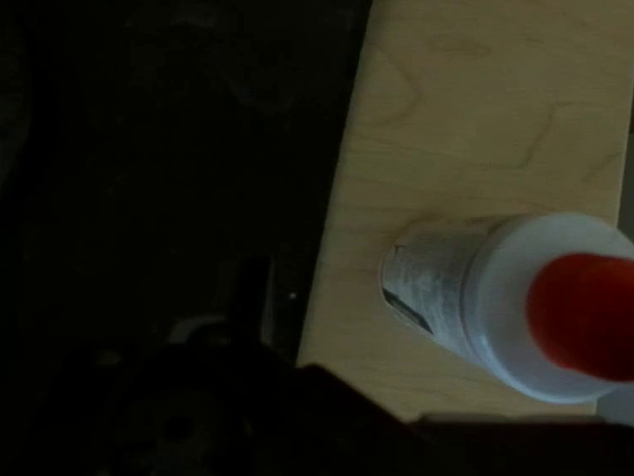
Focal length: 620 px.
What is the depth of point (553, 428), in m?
0.095
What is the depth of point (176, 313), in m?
0.211
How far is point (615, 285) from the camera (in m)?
0.110
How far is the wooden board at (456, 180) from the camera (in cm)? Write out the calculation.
Real span ~ 11.1 cm
Endpoints: (340, 163), (617, 204)
Span in the image = sqrt((617 - 340)**2 + (204 - 163)**2) = 280 px
Depth = focal length * real span / span in the image = 620 * 11.1 / 280 = 24.6 cm
